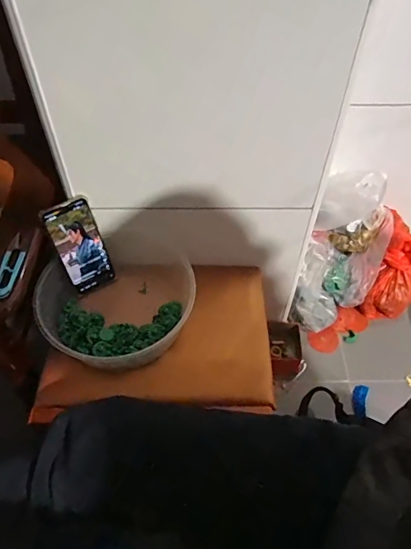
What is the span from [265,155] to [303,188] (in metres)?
0.08

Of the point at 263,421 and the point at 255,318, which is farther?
the point at 255,318

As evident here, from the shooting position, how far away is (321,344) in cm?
99.1

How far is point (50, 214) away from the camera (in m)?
0.65

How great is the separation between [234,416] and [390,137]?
121.2 cm

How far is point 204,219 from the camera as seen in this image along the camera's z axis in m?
0.72

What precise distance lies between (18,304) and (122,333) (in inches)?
6.38

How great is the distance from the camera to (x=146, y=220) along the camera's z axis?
715 mm

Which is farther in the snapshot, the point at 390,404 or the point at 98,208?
the point at 390,404

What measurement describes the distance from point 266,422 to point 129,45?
1.658 feet

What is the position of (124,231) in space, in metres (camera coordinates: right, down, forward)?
(-0.134, -0.072, 0.718)

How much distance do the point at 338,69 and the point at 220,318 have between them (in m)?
0.40

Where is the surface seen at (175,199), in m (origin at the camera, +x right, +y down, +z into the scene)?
(-0.049, -0.122, 0.699)

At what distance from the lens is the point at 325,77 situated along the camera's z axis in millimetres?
542

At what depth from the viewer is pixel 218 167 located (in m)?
0.67

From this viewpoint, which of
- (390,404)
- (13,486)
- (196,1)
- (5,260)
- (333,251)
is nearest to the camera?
(196,1)

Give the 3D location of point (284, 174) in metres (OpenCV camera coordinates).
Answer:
(0.121, -0.152, 0.659)

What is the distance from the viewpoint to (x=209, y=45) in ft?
1.79

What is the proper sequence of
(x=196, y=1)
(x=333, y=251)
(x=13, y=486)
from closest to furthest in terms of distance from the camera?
1. (x=196, y=1)
2. (x=13, y=486)
3. (x=333, y=251)

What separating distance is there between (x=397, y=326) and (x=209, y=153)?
2.150 feet

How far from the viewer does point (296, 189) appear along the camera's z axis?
0.67 metres

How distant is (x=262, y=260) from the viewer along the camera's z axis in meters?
0.79

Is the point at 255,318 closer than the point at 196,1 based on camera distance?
No
